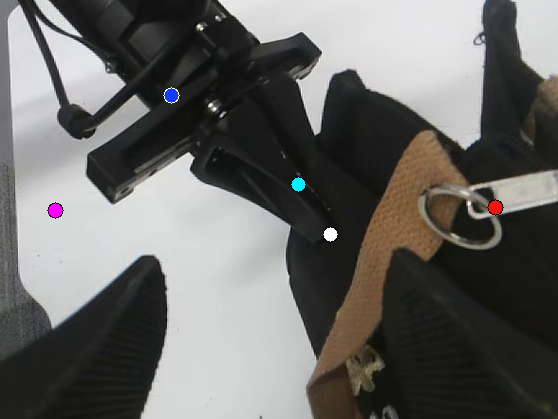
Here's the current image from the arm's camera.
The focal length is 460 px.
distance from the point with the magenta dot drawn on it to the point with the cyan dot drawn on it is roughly 302 millimeters
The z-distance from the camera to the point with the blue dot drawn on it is 213 millimeters.
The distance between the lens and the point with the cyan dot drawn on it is 223 millimeters.
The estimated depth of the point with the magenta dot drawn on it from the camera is 434 millimeters.
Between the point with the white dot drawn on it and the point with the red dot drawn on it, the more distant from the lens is the point with the white dot drawn on it.
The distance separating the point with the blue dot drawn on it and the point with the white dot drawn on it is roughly 100 millimeters.
